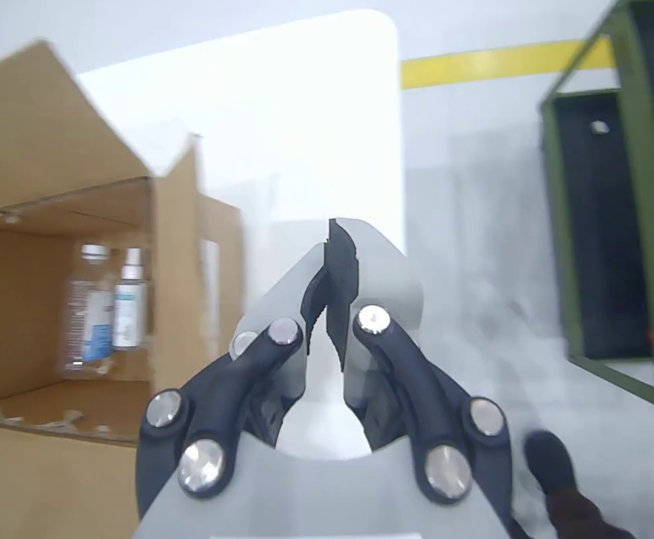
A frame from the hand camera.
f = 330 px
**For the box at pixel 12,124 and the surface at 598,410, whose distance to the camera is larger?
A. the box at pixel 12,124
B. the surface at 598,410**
B

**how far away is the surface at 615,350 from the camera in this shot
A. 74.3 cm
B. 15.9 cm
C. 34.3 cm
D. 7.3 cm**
A

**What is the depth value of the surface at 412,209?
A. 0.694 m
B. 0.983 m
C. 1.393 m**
B

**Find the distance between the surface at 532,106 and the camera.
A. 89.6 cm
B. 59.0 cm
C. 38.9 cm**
A

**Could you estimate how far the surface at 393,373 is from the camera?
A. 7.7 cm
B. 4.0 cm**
A

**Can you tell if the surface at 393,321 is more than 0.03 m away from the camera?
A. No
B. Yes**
B

